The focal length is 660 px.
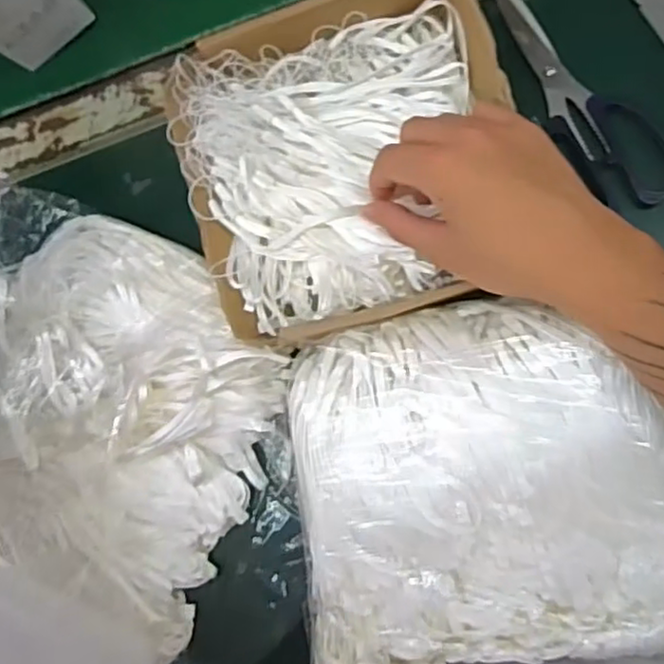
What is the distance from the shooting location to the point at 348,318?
0.38 metres

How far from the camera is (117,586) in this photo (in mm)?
419

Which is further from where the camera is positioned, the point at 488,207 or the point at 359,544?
the point at 359,544

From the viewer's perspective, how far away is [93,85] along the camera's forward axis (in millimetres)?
487

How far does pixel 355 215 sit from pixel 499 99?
0.11 metres

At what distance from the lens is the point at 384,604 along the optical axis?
0.37 meters

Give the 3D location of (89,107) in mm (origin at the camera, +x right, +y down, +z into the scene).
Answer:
(-167, -160, 478)

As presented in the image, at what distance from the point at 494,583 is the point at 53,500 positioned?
26.3cm

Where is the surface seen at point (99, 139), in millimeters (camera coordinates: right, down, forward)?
(-159, -137, 476)

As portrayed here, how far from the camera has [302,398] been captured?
385 mm

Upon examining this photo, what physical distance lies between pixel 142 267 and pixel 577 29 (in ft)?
1.07

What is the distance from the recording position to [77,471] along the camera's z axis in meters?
0.43

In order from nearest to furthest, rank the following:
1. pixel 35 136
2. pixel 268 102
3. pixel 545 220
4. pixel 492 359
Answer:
pixel 545 220, pixel 492 359, pixel 268 102, pixel 35 136

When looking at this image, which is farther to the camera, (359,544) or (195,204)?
(195,204)

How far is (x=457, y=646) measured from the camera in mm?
361

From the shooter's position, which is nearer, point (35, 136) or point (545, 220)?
point (545, 220)

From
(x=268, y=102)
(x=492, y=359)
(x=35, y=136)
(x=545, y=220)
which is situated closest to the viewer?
(x=545, y=220)

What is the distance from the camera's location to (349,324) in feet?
1.24

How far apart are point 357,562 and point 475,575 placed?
2.51 inches

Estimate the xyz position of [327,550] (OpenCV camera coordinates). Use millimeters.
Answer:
(1, 117, 376)

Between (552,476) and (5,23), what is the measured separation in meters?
0.45

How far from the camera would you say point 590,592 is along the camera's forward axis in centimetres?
34.5

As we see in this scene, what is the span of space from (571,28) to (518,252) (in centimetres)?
20.0
